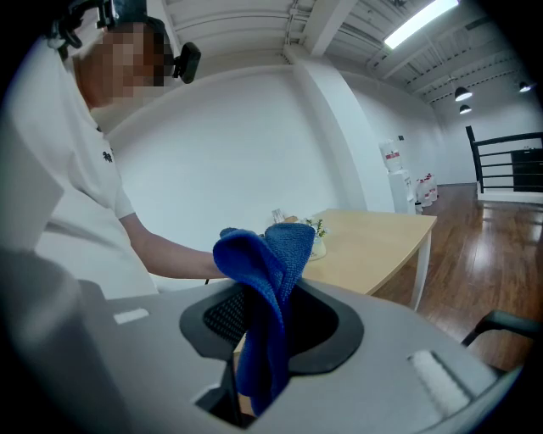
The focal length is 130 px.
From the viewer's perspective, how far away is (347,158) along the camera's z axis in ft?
3.760

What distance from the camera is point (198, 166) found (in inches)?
41.35

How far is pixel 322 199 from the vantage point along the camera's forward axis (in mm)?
1298

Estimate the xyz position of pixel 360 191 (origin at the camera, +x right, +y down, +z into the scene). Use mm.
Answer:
(897, -247, 1160)

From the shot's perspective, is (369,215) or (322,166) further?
(322,166)

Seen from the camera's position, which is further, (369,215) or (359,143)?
(359,143)

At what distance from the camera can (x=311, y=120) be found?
4.029 ft

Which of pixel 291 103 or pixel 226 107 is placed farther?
pixel 291 103

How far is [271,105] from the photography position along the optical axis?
1.133 m

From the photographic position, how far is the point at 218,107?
103.3 cm

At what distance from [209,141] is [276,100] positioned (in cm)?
86.6

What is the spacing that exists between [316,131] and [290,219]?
1028mm

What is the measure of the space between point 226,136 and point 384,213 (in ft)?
4.723

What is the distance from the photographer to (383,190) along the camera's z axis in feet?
3.860

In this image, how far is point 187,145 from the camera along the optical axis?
1.010 meters

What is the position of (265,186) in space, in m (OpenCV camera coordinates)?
(-0.066, -0.272, 1.179)

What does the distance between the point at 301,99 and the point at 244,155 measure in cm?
101.5

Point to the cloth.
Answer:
(266, 288)
